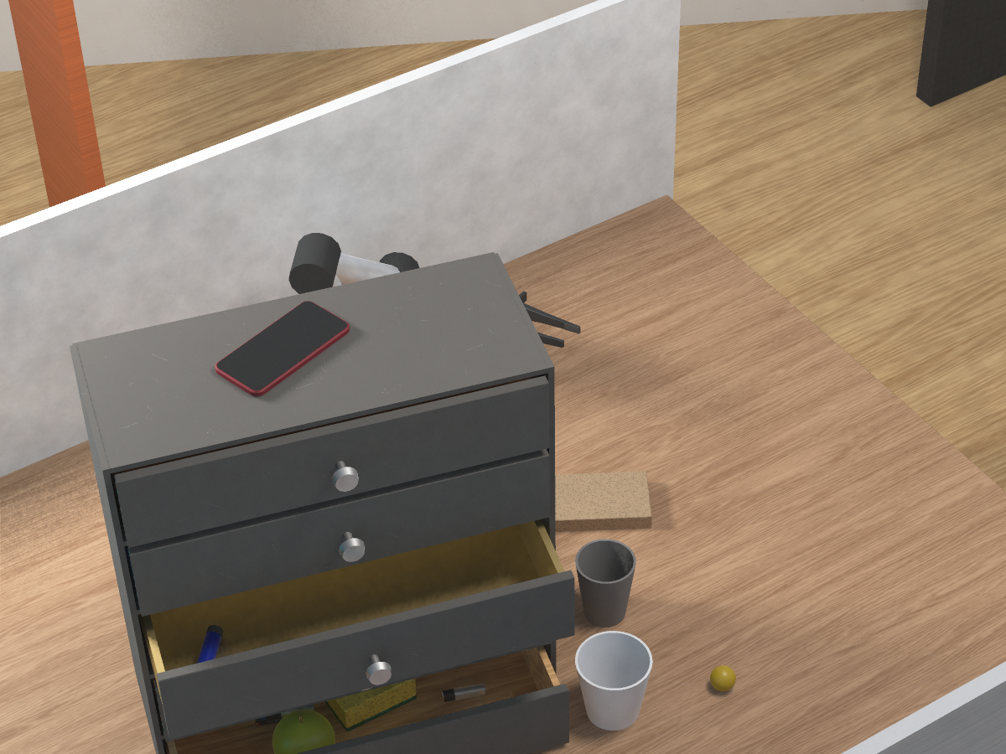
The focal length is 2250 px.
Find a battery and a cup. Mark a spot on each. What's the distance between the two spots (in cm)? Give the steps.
Battery: at (464, 692), depth ≈ 267.5 cm
Cup: at (605, 580), depth ≈ 279.4 cm
Gap in the image plane ≈ 21.2 cm
Depth gap = 279.4 - 267.5 = 11.9 cm
Total distance = sqrt(gap in the image plane^2 + depth gap^2) = sqrt(21.2^2 + 11.9^2) = 24.3 cm
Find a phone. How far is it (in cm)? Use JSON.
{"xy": [282, 348], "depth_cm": 235.1}
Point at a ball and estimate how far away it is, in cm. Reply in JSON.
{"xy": [723, 678], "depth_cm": 267.7}
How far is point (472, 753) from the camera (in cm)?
259.2
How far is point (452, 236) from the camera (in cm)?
320.1
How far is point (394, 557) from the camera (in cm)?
256.8
